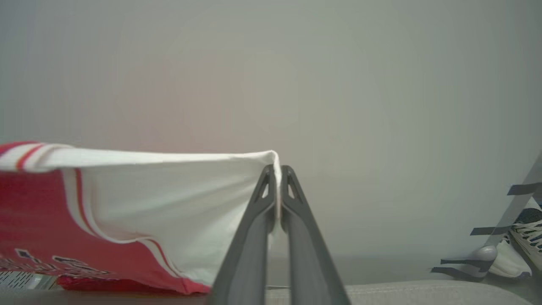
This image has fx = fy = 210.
the point at (320, 208)/the point at (449, 74) farther from lens	The point at (320, 208).
the point at (380, 85) depth from viewpoint	249 mm.
range to the point at (52, 40)	263 mm.
distance from camera to the point at (304, 37)	230 mm.
the point at (304, 37) distance from the point at (52, 40)	335 mm.
